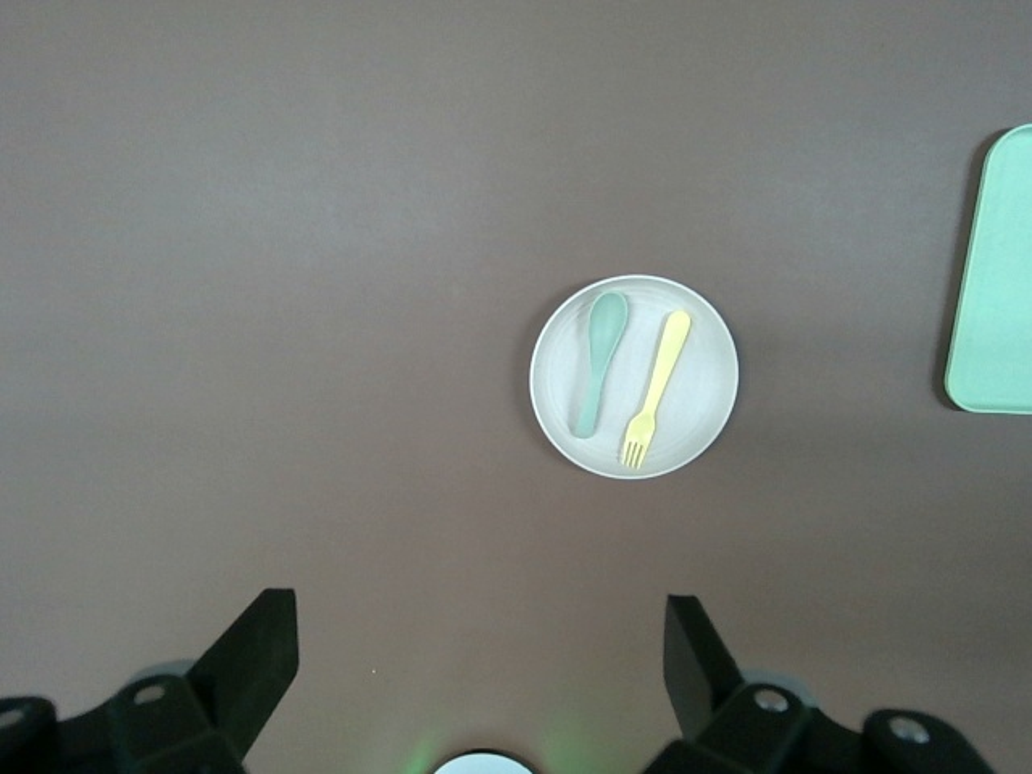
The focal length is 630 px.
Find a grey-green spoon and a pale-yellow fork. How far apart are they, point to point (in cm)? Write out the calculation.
Grey-green spoon: at (595, 363), depth ≈ 60.8 cm
Pale-yellow fork: at (658, 387), depth ≈ 61.5 cm
Offset in the image plane ≈ 6.7 cm
Depth offset = 61.5 − 60.8 = 0.7 cm
Straight-line distance = √(offset in the image plane² + depth offset²) = √(6.7² + 0.7²) = 6.7 cm
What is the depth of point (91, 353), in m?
0.632
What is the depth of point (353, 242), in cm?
60.4
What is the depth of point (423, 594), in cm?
67.5
